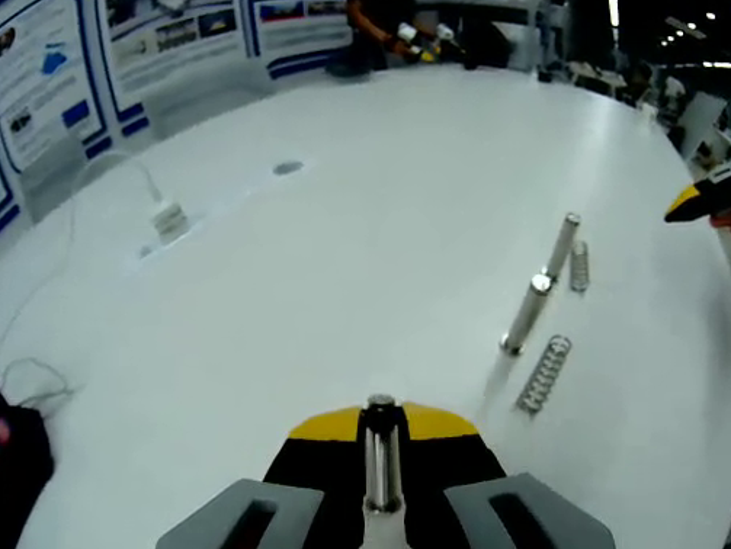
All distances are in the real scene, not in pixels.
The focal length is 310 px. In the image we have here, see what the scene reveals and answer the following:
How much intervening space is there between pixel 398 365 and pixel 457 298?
0.066m

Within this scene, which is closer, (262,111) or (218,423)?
(218,423)

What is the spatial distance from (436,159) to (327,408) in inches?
13.12

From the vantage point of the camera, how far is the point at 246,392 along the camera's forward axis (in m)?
0.168

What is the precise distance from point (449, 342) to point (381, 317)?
0.048 m

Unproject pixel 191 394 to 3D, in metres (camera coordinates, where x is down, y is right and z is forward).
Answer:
(0.078, -0.113, 0.166)

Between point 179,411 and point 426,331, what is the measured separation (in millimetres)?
169

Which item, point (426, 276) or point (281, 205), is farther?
point (281, 205)

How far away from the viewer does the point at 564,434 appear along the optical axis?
12.9 centimetres

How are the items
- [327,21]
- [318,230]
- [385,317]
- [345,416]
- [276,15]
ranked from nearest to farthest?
[345,416] < [385,317] < [318,230] < [276,15] < [327,21]

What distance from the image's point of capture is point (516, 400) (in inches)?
5.88

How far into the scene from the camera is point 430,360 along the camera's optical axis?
0.177 m

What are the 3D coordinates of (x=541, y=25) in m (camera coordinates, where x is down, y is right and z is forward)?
(-2.437, 1.713, 1.897)

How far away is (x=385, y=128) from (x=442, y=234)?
1.009 ft

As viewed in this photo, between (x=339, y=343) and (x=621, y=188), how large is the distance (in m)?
0.432

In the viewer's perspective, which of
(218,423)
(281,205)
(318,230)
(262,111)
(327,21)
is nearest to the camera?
(218,423)

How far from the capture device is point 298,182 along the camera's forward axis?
35.3cm

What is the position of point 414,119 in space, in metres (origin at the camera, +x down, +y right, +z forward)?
(-0.285, 0.090, 0.513)

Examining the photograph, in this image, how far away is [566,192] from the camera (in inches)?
12.02

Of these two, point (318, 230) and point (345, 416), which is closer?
point (345, 416)

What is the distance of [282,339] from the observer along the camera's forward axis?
196 mm

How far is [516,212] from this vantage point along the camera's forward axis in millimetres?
279

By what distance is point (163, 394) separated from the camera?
165 millimetres
